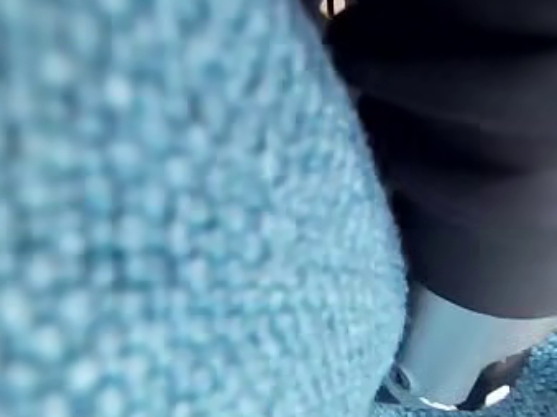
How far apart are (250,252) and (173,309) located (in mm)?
10

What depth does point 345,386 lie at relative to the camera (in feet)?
0.243

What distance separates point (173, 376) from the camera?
0.155 ft

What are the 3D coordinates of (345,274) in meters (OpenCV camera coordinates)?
(0.010, 0.009, 0.070)

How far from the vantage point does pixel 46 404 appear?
4.0 cm

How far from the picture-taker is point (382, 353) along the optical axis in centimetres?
8.3

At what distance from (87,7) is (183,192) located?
1.7cm

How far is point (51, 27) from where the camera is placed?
0.128 ft

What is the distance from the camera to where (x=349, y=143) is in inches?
2.68

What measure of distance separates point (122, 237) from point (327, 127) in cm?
3.0

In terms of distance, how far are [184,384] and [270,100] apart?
31 mm

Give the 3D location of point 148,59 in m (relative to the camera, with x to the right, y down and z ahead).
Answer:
(-0.011, -0.013, 0.043)

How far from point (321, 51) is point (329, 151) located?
1.3 cm

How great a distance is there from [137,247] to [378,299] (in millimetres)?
46

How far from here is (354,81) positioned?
0.075 metres

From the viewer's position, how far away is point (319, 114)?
6.2cm

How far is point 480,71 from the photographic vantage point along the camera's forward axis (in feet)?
0.208

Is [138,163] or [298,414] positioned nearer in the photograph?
[138,163]

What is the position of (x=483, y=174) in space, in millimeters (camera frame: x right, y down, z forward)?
(32, -5, 77)
